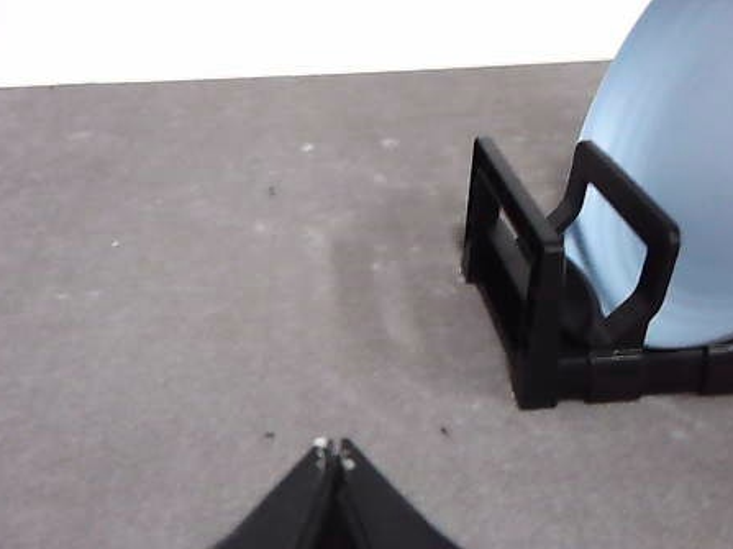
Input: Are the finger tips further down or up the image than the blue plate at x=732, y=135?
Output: The finger tips are further down in the image.
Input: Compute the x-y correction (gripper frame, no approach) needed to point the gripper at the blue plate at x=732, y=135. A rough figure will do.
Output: You'd move 18 cm right and 3 cm up.
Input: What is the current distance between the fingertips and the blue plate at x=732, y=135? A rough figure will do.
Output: 30 cm in a straight line.
